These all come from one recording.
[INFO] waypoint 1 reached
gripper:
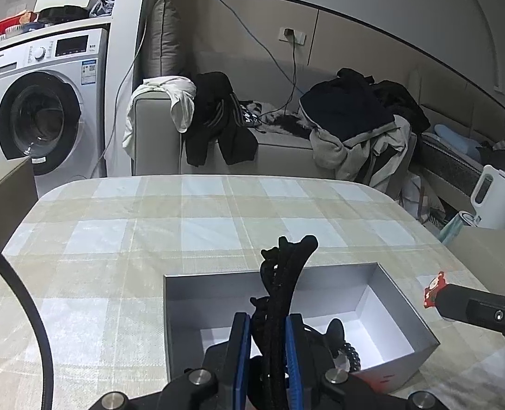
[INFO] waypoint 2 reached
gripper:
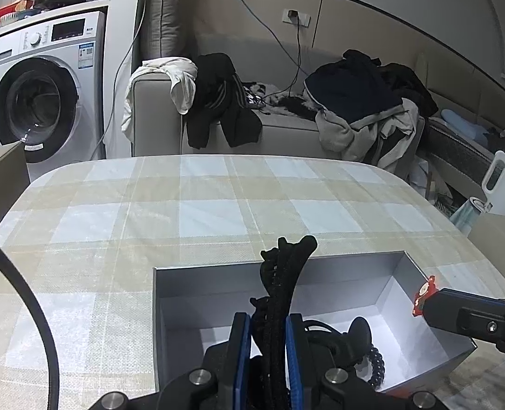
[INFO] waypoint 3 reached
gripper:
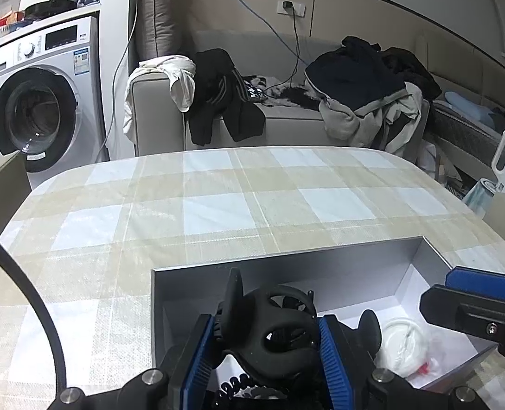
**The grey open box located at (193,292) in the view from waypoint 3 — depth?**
It's 15.1 centimeters away.

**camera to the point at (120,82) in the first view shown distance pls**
Approximately 106.0 centimeters.

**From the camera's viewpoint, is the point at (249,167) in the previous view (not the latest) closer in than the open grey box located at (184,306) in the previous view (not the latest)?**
No

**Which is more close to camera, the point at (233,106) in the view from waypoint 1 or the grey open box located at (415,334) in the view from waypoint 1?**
The closer one is the grey open box located at (415,334) in the view from waypoint 1.

